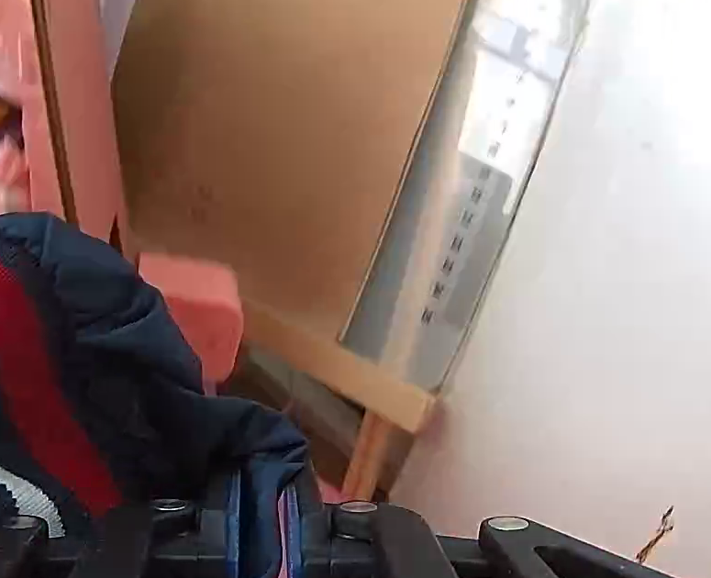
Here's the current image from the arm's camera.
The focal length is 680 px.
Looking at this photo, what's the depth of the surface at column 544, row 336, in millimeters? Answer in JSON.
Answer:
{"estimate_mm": 268}
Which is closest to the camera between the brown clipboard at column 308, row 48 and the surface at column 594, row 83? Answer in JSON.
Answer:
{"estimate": "surface at column 594, row 83"}
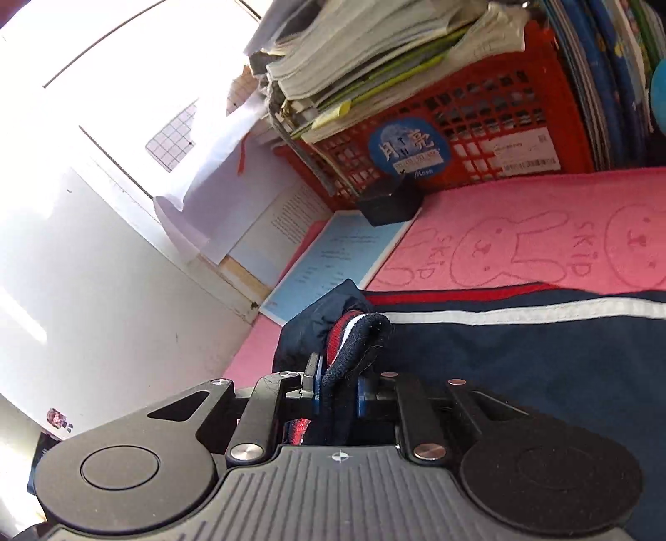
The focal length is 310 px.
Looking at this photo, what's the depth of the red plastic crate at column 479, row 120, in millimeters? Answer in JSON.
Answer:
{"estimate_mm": 226}
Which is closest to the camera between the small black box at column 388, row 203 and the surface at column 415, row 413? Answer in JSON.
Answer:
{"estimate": "surface at column 415, row 413"}
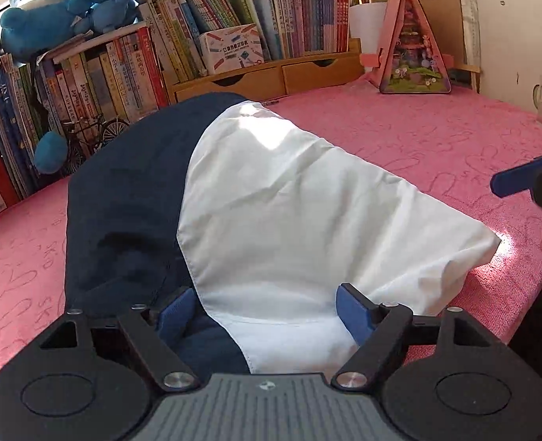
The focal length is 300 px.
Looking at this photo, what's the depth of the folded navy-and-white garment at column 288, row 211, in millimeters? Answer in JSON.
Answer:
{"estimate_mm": 183}
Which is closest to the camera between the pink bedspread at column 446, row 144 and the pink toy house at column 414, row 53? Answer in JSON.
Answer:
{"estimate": "pink bedspread"}
